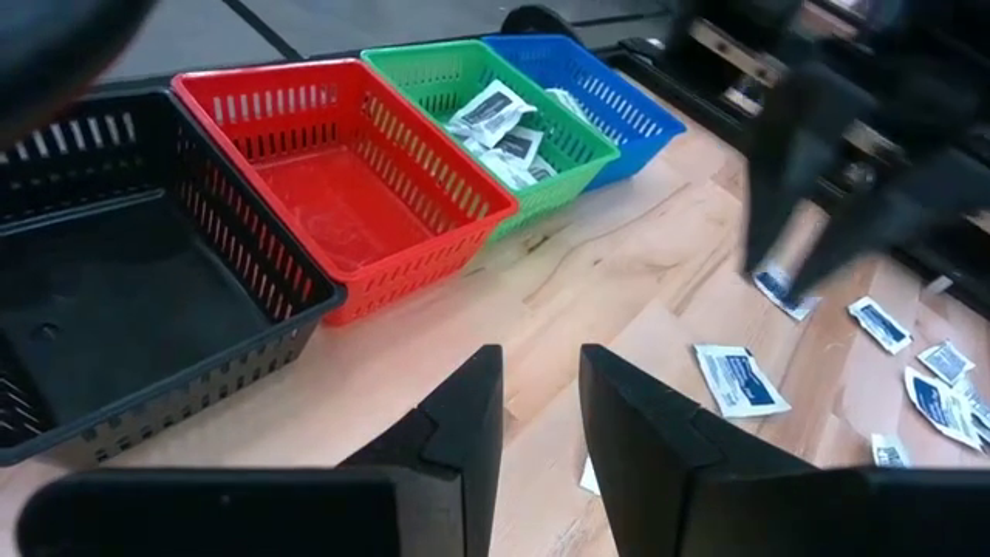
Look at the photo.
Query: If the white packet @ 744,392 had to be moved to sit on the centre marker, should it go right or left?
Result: left
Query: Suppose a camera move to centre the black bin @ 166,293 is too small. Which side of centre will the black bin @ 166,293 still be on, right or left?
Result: left
